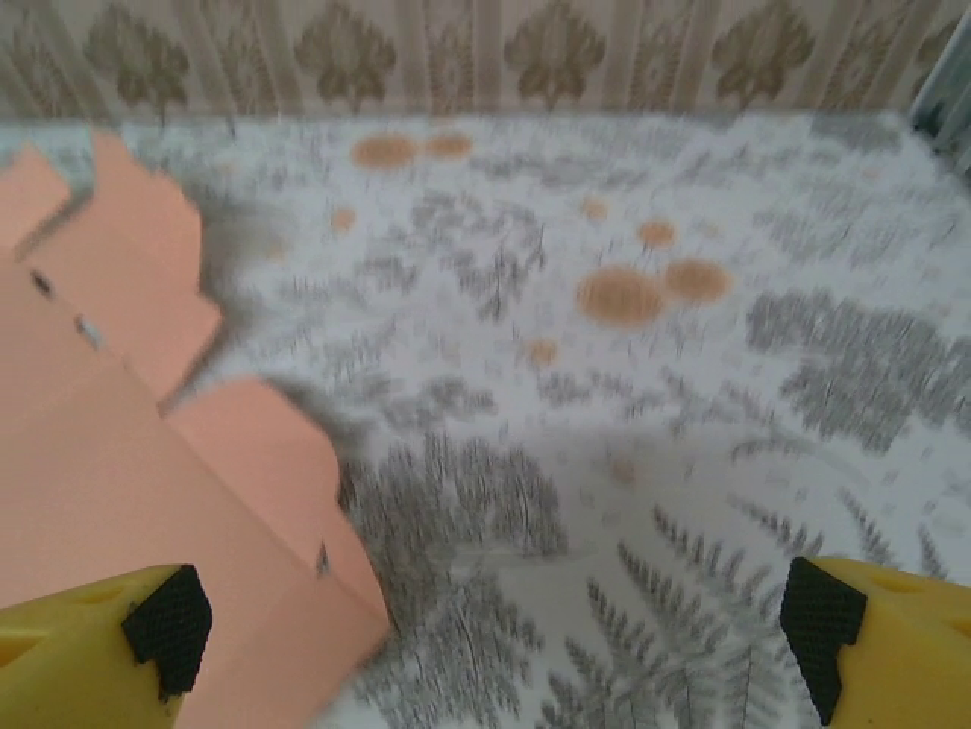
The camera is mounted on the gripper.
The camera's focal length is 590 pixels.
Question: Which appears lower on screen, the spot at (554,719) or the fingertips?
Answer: the spot at (554,719)

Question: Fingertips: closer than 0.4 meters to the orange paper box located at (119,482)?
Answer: yes

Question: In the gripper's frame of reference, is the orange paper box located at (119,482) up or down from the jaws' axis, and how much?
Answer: down 0.066 meters

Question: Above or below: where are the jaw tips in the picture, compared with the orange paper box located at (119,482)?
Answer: below

